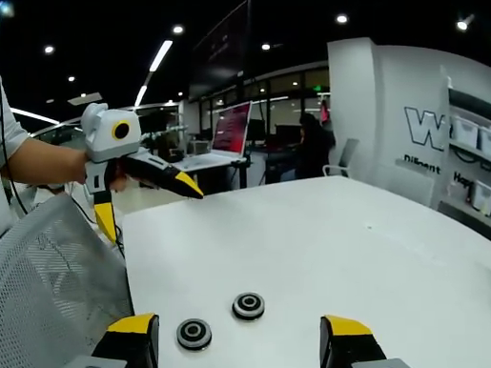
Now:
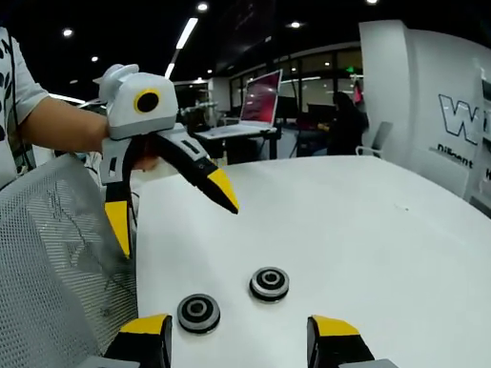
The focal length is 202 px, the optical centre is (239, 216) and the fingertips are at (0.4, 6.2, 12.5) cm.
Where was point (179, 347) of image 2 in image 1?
[177, 361]
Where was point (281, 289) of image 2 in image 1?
[259, 309]
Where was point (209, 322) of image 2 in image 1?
[203, 341]
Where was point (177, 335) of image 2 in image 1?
[177, 353]
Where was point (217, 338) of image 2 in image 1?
[210, 353]
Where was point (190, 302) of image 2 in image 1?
[187, 325]
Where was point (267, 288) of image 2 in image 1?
[247, 309]
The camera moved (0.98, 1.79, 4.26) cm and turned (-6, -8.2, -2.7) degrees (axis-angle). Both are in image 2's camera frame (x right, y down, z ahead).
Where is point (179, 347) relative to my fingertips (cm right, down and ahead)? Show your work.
Match in image 1: (177, 361)
Lens distortion: too large to triangulate
Depth ≈ 15.6 cm
Right of the camera ≈ -5.7 cm
Down from the camera ≈ 12.4 cm
Offset = (right, down, depth) - fingertips = (-5.7, 12.4, 15.6) - (0.4, 6.2, 12.5) = (-6.1, 6.2, 3.1) cm
Between the fingers? no
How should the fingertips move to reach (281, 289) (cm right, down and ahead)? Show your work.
Match in image 1: (259, 309)
Lens distortion: small
Corrected for the turn = (259, 309) rotated by (6, 8.2, 2.7) degrees = (283, 288)
Disparity in x = 283 - 281 = 2 px, too small to triangulate
Depth ≈ 19.8 cm
Right of the camera ≈ 4.4 cm
Down from the camera ≈ 7.6 cm
Offset = (right, down, depth) - fingertips = (4.4, 7.6, 19.8) - (0.4, 6.2, 12.5) = (4.0, 1.4, 7.3) cm
Between the fingers? no
